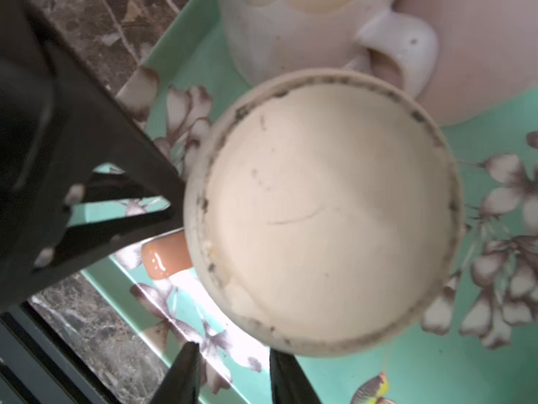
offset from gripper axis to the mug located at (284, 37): 2 cm right, then 11 cm up
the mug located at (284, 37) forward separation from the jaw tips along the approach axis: 6 cm
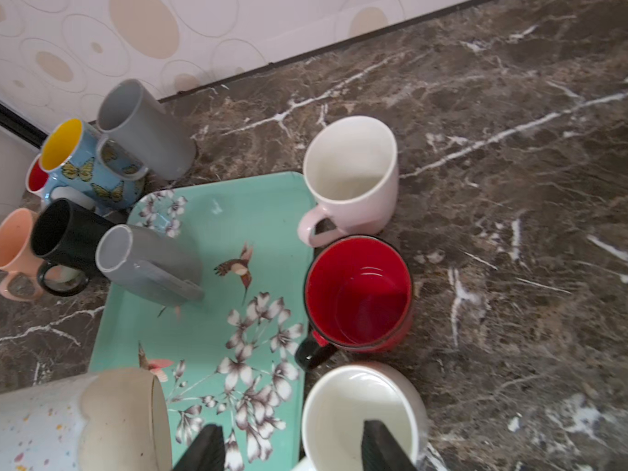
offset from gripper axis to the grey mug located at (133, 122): 21 cm left, then 6 cm up
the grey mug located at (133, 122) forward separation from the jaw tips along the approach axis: 36 cm
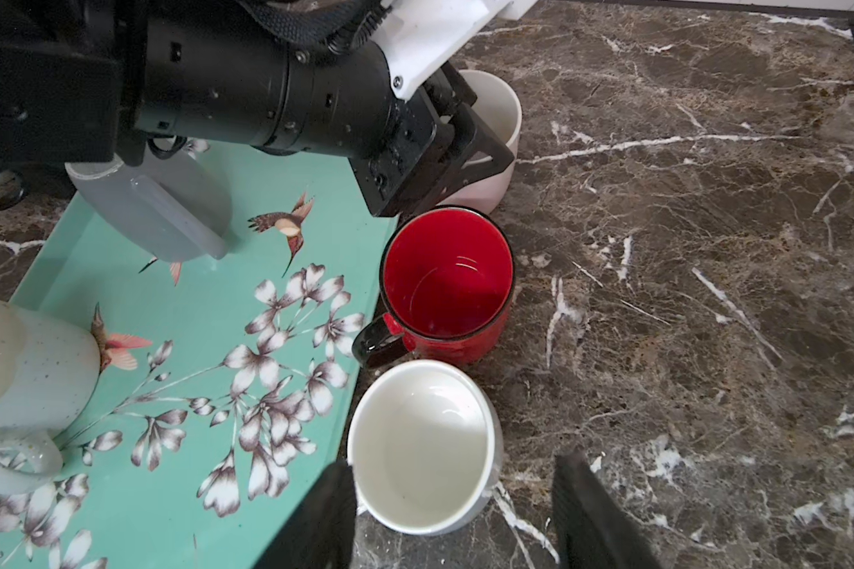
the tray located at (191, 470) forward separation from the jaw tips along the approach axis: 14 cm
